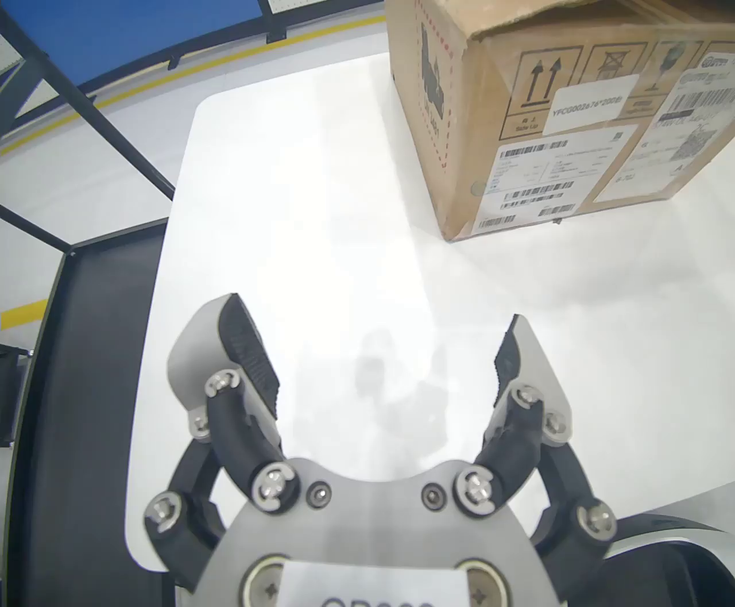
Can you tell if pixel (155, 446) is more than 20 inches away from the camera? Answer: no
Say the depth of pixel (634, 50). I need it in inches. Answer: about 4.8 inches
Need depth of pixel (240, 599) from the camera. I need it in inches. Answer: about 1.9 inches
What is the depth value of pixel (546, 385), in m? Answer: about 0.089 meters
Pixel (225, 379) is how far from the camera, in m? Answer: about 0.079 meters
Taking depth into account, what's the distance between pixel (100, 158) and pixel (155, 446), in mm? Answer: about 2056 millimeters
